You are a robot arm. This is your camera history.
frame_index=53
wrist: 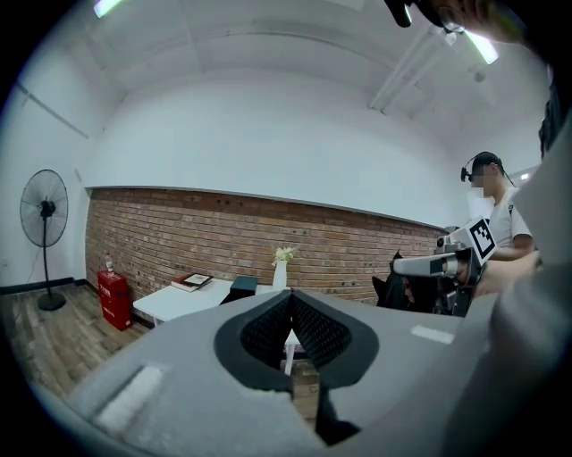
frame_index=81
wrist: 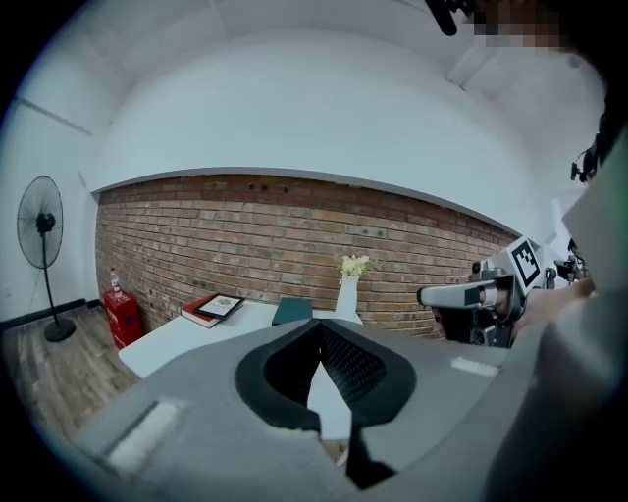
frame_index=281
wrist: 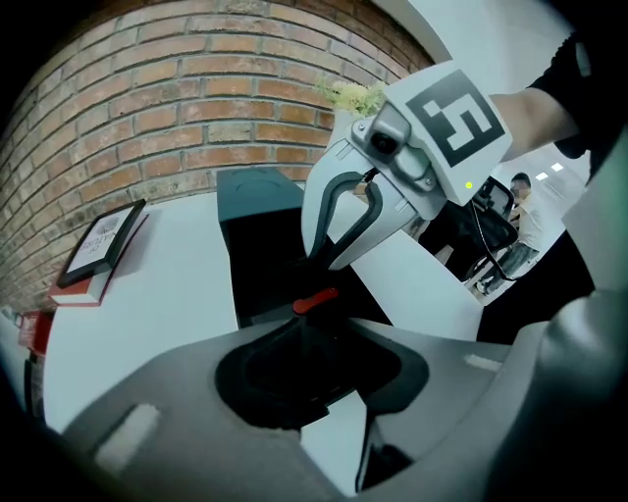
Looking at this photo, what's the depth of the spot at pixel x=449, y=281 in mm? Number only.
254

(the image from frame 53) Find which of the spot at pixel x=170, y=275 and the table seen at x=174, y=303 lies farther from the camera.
spot at pixel x=170, y=275

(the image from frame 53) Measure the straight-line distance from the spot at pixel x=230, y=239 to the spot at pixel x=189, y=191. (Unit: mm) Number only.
586

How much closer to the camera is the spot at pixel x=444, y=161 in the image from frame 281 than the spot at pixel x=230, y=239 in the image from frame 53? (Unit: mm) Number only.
959

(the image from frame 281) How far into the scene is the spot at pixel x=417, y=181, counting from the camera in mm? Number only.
96

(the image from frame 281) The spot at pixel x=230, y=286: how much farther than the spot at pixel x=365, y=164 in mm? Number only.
69

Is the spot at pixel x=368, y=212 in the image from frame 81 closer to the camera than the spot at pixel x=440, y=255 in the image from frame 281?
Yes.

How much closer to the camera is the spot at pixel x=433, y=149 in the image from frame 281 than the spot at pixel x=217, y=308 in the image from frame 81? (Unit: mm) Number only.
472

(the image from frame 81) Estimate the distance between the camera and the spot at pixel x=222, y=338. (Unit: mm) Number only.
424

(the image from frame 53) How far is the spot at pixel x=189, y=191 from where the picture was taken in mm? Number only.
1016

